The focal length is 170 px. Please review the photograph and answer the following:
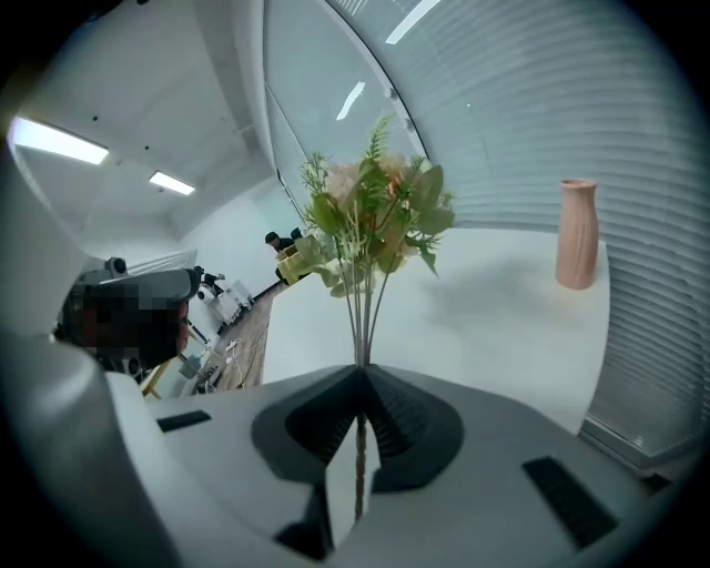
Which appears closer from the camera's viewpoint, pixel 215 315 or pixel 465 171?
pixel 465 171

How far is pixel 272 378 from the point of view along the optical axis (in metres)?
0.266

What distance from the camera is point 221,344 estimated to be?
2665 mm

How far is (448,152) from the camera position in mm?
344

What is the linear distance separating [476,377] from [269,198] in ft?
14.052

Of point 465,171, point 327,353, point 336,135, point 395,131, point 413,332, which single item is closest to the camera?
point 413,332

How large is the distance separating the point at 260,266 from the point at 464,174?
13.618 feet

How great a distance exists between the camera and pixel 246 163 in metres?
2.865

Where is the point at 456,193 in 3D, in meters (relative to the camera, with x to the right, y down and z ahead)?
(0.287, -0.255, 0.407)

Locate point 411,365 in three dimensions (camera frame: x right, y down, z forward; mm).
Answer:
(68, 106, 193)

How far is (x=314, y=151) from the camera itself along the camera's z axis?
1.005 m

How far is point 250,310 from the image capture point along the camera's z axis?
3.489 metres

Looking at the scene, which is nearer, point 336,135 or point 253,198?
point 336,135

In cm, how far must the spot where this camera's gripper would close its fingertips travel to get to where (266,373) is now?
27.8

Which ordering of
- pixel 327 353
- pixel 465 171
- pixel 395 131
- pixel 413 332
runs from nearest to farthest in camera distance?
1. pixel 413 332
2. pixel 327 353
3. pixel 465 171
4. pixel 395 131

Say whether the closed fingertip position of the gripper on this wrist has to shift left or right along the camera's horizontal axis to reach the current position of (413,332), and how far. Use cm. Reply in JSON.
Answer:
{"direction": "right", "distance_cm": 9.1}

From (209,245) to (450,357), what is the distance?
15.011ft

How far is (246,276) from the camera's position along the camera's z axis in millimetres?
3552

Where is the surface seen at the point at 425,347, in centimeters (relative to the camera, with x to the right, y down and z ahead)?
(9.1, 8.8, 20.5)

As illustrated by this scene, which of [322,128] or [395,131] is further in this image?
[322,128]

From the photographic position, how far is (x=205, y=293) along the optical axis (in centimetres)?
270.4

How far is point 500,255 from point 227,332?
4247mm

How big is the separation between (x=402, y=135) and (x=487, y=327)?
0.574 metres

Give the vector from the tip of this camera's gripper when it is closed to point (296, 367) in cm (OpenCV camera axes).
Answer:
(-10.0, 9.9, 16.2)

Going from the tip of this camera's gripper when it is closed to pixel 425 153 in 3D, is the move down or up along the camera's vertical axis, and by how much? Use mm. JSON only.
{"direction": "up", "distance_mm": 428}

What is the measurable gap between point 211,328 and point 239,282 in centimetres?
123.9

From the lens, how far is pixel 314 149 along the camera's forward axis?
979 millimetres
